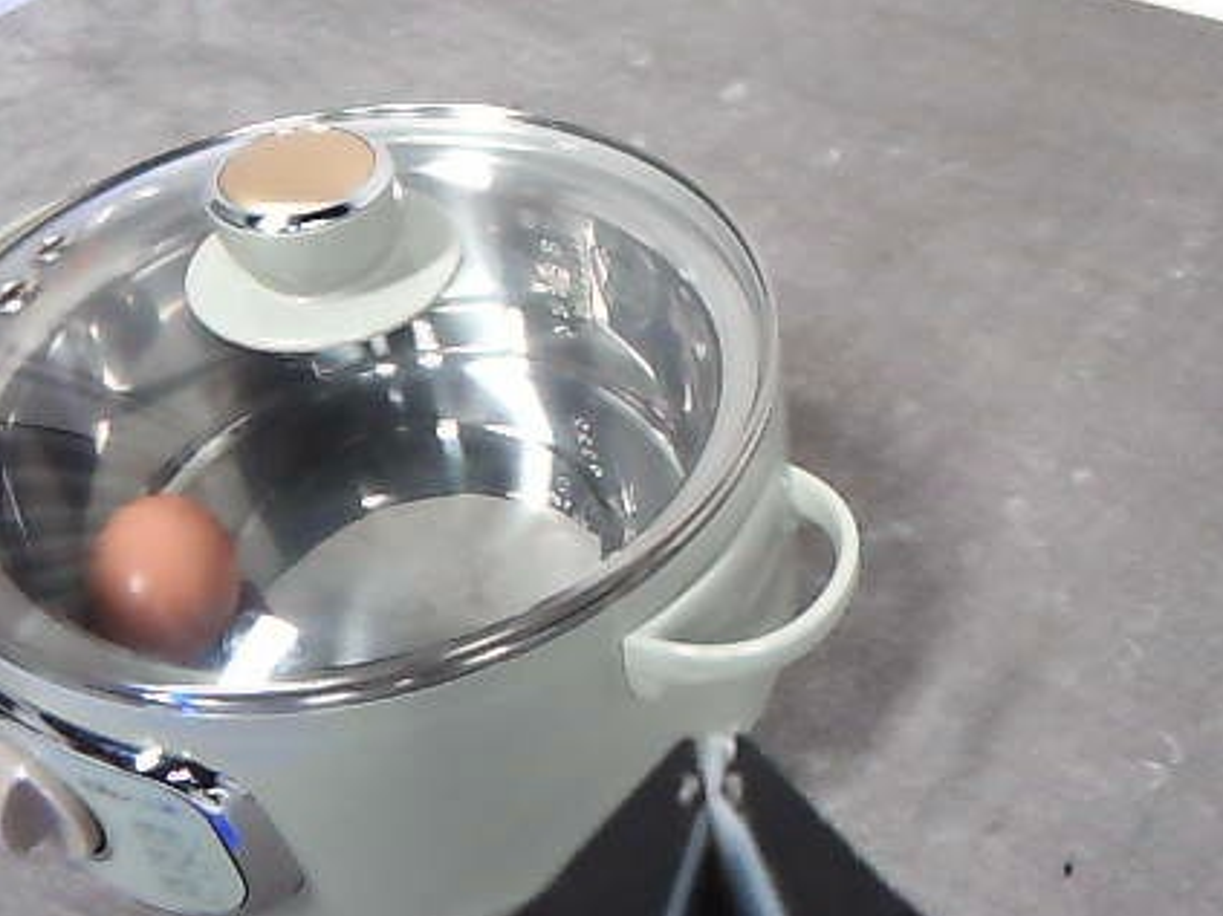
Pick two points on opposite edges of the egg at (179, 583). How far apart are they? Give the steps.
True size ≈ 4.4 cm
Opposite edges: (95, 541), (235, 611)
Size in the image = √((235 − 95)² + (611 − 541)²) = 157 px
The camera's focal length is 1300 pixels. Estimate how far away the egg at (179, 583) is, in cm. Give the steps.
Depth = focal length × true size / size in the image = 1300 × 4.4 / 157 = 36.4 cm
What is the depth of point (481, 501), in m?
0.481
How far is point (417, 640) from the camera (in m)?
0.439
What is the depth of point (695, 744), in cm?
12.8
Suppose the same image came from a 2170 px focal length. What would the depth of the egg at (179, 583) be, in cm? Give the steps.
Depth = focal length × true size / size in the image = 2170 × 4.4 / 157 = 60.8 cm
